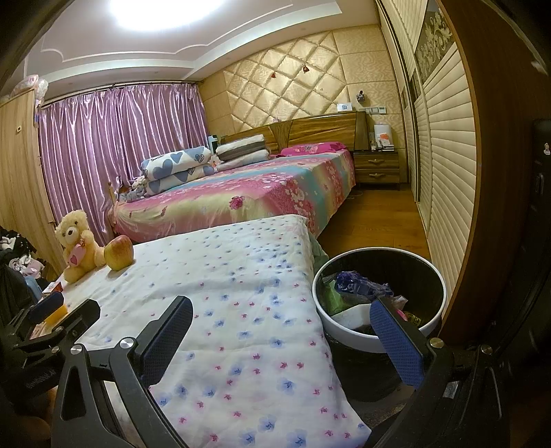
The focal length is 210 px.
So how far is the purple wrapper located at (362, 284) from point (175, 189)? No need to be exact. Answer: 1.7 metres
How much distance separates the camera from the purple wrapper located at (362, 284)? No need to be exact. Answer: 0.3 metres
Estimate the distance from the camera to point (239, 128). No need to be exact. Answer: 2.9 metres
Distance of the bin located at (437, 276) from camera < 0.6 metres? Answer: Yes
Can you tell if point (274, 313) is more than 0.1 metres away from the camera? Answer: Yes
Please tell me the depth of point (349, 190) as seen from the camera. No need to be exact. Answer: 1.9 metres
